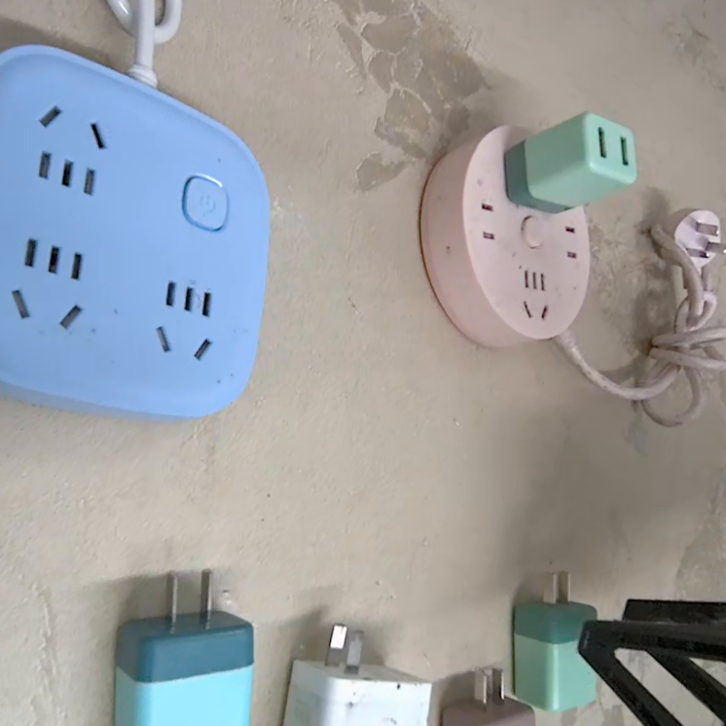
The longest measurement of the mint green plug @ column 573, row 161 is around 2.6 inches.
The actual distance between the mint green plug @ column 573, row 161 and the teal plug @ column 554, row 680 is close to 9.3 inches.
Measured across, the mint green plug @ column 573, row 161 comes to 1.5 inches.
